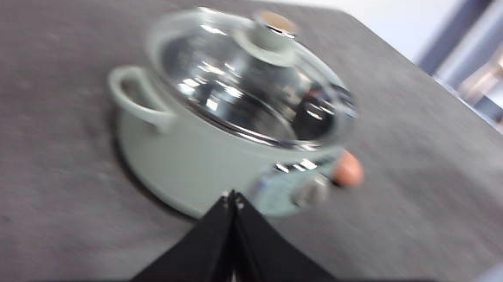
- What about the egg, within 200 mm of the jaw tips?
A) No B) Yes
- A
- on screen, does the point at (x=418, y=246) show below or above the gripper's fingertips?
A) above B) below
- B
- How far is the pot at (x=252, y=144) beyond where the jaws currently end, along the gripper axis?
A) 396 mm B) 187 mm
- B
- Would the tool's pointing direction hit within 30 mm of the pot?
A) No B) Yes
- A
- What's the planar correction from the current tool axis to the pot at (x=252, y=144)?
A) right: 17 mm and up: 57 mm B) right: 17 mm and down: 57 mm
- B
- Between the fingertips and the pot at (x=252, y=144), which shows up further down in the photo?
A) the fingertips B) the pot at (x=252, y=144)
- A
